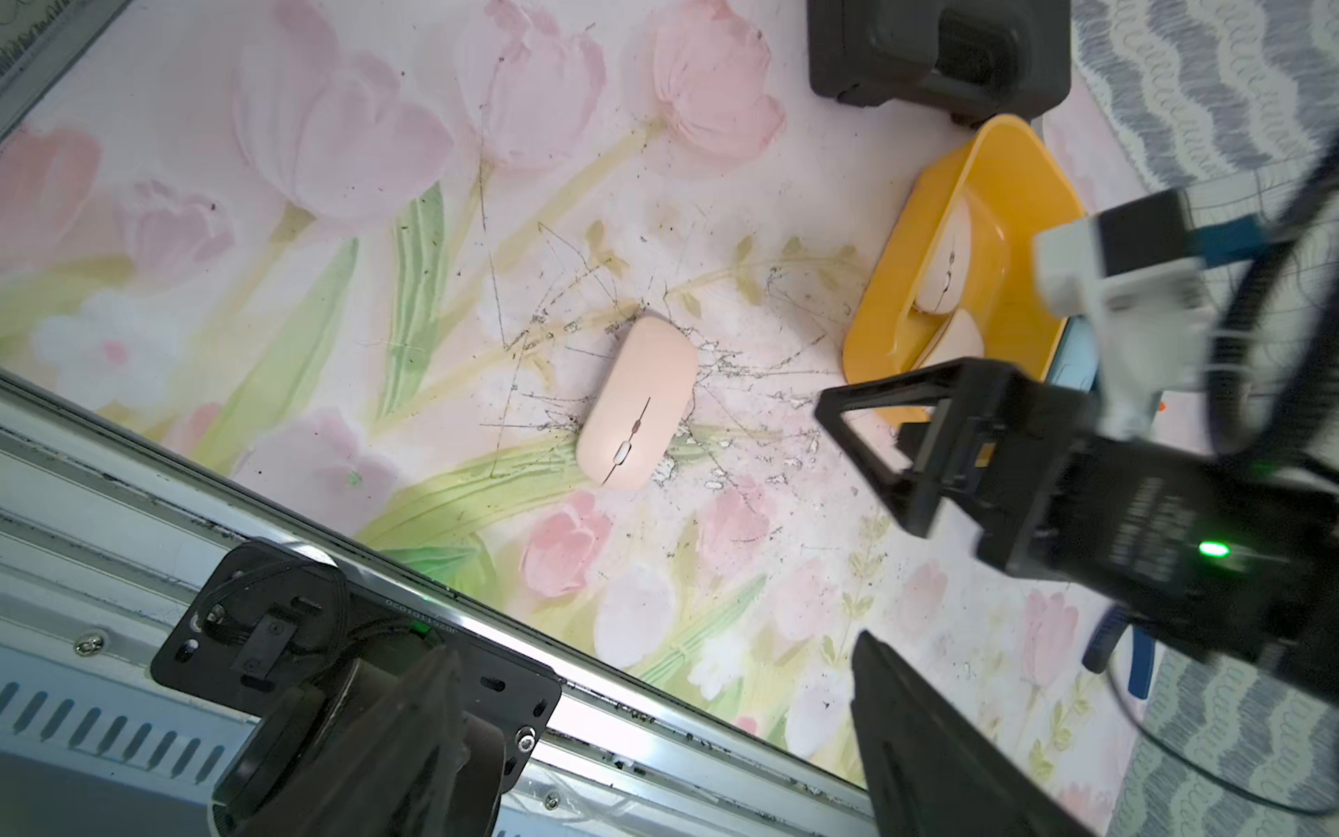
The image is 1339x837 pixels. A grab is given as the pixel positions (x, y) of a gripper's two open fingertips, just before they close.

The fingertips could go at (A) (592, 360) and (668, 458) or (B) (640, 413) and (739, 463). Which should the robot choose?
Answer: A

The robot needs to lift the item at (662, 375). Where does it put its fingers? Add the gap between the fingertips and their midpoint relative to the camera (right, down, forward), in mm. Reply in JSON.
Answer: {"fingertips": [[586, 372], [681, 431]], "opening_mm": 78, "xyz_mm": [-17, -3, 316]}

